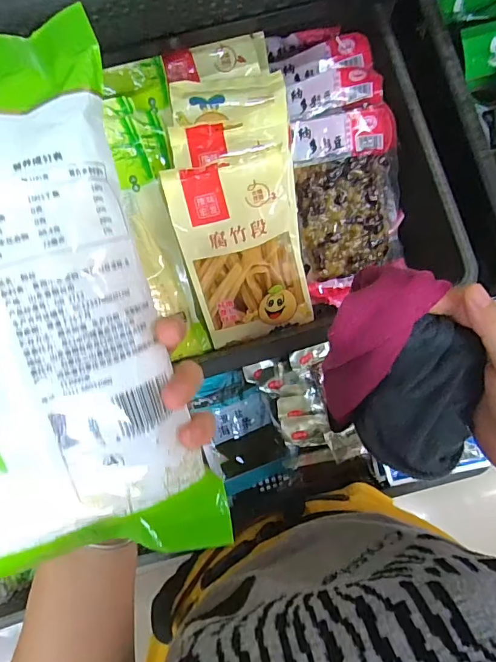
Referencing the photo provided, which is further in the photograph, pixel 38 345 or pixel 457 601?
pixel 457 601

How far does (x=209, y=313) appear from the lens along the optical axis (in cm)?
49.9

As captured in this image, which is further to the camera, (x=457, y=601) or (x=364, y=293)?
(x=364, y=293)

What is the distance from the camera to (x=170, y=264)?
516 mm

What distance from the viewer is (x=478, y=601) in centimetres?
22.7

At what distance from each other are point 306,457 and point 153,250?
14.05 inches

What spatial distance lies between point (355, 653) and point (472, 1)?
649 mm

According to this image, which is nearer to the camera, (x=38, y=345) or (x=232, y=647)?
(x=38, y=345)

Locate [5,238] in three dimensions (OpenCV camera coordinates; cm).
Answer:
(-9.8, -3.7, 18.5)

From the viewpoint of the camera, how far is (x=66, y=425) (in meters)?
0.204

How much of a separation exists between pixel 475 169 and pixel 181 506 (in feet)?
1.537

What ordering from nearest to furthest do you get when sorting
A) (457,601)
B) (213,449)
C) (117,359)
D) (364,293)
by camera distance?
(117,359), (457,601), (364,293), (213,449)

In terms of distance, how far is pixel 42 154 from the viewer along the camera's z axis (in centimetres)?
18.8

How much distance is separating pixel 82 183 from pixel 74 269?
3.6 centimetres

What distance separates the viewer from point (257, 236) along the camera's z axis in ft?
1.486

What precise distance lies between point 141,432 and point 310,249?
1.246ft

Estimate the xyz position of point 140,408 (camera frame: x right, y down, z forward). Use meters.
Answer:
(-0.050, 0.036, 0.213)

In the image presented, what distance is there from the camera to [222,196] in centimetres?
44.4

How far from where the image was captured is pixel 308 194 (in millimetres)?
525

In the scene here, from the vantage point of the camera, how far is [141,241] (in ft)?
1.665

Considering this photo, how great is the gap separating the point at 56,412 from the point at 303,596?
7.23 inches

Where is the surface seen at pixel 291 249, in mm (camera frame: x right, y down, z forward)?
(47, -87, 488)

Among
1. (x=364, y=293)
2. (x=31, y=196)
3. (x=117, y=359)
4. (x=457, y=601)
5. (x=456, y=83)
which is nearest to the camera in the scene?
(x=31, y=196)
